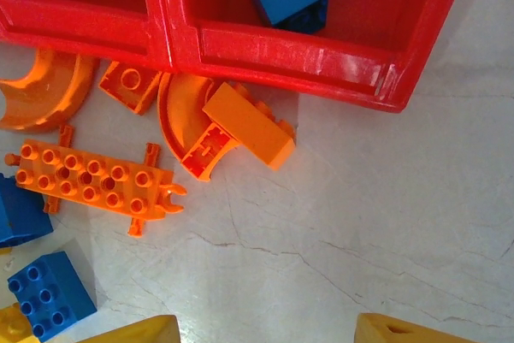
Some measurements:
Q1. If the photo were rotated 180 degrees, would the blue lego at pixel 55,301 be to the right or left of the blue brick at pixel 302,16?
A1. right

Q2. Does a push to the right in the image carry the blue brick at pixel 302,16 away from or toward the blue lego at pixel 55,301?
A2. away from

